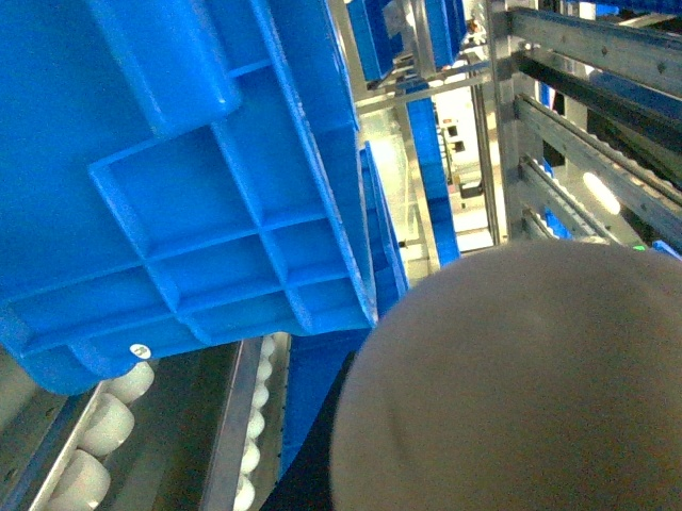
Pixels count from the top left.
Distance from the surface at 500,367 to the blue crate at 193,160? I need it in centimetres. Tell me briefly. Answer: Around 12.1 cm.
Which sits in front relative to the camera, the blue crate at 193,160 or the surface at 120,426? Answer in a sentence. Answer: The closer one is the blue crate at 193,160.
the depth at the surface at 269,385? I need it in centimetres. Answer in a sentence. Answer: The surface at 269,385 sits about 47.6 cm away.
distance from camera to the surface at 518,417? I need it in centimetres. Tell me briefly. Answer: 6.4 cm or so.
